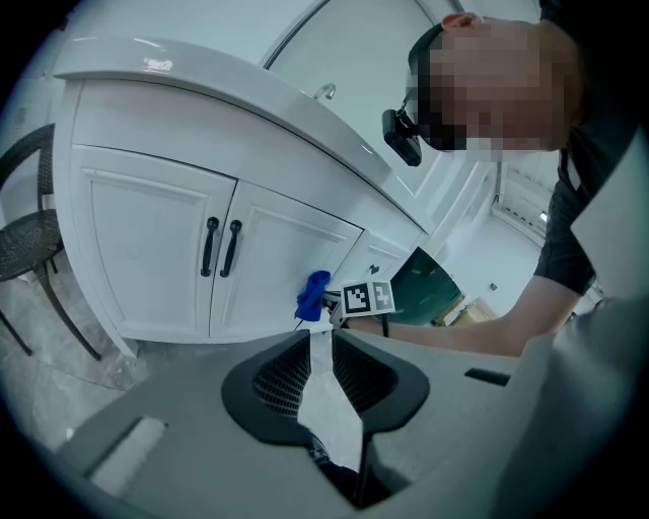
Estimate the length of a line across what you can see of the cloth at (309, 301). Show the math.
Physical size ≈ 14.5 cm
Endpoints: (305, 321), (318, 270)
Size in the image = sqrt((318 - 305)^2 + (321 - 270)^2) = 53 px
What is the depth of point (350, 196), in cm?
30.0
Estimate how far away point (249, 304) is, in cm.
36.5
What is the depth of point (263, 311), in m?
0.405
